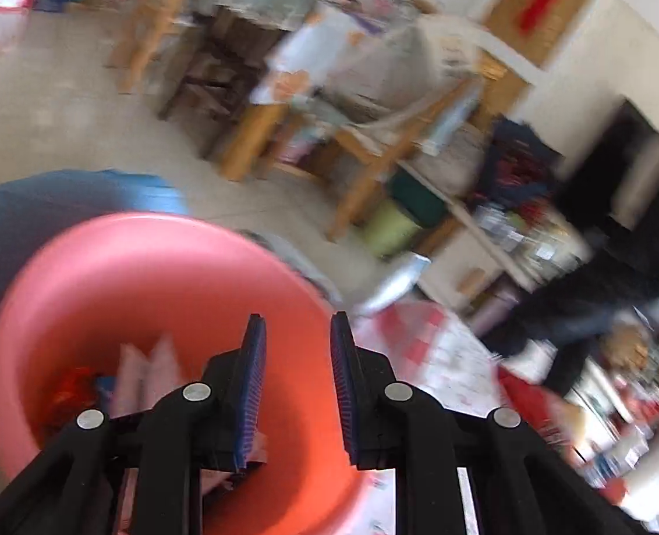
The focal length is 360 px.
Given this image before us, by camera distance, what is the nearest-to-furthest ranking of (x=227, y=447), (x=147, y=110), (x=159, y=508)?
(x=159, y=508), (x=227, y=447), (x=147, y=110)

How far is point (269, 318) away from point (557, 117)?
1772 mm

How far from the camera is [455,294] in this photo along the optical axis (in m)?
1.496

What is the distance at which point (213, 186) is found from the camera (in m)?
1.273

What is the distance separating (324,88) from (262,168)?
1.504 ft

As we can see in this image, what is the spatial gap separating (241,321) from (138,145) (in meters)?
1.212

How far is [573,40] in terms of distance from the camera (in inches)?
47.30

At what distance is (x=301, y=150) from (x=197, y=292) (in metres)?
1.635

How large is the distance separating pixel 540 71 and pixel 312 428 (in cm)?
186.0

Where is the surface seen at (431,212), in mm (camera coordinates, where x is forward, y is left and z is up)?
(1548, -461, 240)

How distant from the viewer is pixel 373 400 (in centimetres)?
8.4

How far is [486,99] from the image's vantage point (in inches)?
59.19

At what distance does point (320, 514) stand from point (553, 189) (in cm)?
167.1

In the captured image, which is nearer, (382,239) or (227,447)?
(227,447)

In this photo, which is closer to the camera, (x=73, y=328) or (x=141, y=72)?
(x=73, y=328)

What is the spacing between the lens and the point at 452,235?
1478 mm

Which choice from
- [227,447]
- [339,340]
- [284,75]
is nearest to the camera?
[227,447]

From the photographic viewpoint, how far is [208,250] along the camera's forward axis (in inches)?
9.48

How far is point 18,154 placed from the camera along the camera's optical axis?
0.744m

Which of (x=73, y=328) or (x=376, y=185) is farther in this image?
(x=376, y=185)

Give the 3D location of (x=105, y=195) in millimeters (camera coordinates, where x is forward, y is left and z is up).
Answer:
(246, 182, 56)

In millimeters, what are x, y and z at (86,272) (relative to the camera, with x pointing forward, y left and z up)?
(178, 144, -6)

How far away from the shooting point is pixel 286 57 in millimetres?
1015
